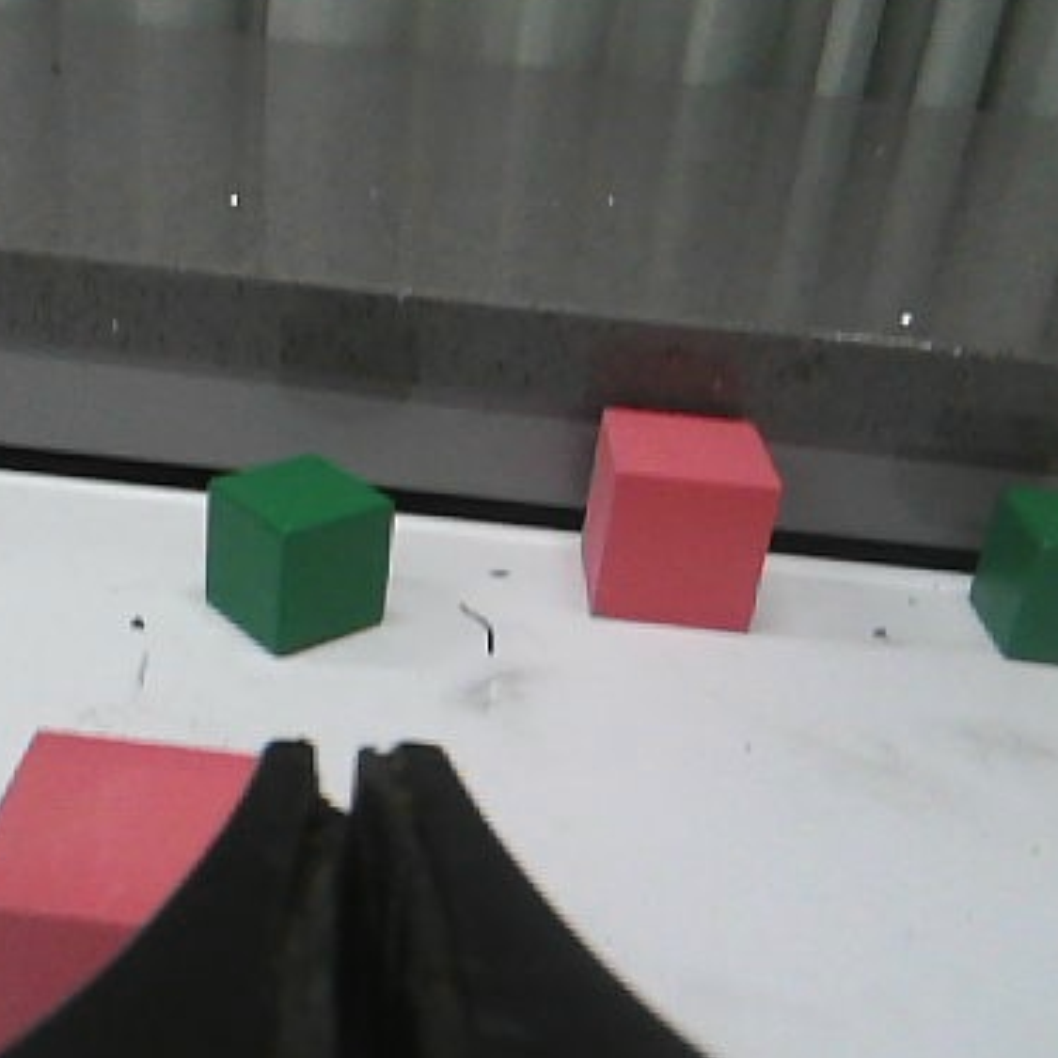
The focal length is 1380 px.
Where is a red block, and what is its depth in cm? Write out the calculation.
Pixel: (684, 503)
Opposite edges: (668, 621), (693, 416)
Apparent span = sqrt((693 - 668)**2 + (621 - 416)**2) = 207 px
Real span ~ 8.2 cm
Distance = focal length * real span / apparent span = 1380 * 8.2 / 207 = 54.7 cm
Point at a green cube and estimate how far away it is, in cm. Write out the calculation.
Pixel: (294, 531)
Opposite edges: (299, 458), (299, 647)
Apparent span = 647 - 458 = 189 px
Real span ~ 6.9 cm
Distance = focal length * real span / apparent span = 1380 * 6.9 / 189 = 50.4 cm
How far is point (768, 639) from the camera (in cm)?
52.4
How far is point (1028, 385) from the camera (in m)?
0.544
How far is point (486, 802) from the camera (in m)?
0.419
